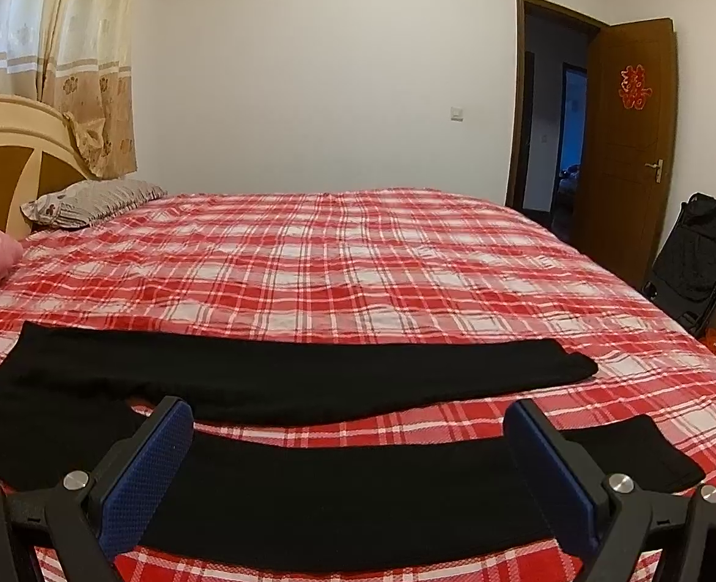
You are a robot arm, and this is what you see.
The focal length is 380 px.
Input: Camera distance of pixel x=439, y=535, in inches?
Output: about 9.2 in
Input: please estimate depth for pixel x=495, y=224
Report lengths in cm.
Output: about 118.1 cm
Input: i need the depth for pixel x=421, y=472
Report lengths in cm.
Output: about 29.8 cm
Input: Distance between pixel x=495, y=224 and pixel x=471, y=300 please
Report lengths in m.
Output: about 0.623 m
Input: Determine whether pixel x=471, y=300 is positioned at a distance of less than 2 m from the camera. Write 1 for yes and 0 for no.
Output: 1
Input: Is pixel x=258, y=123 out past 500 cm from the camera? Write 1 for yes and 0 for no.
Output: 0
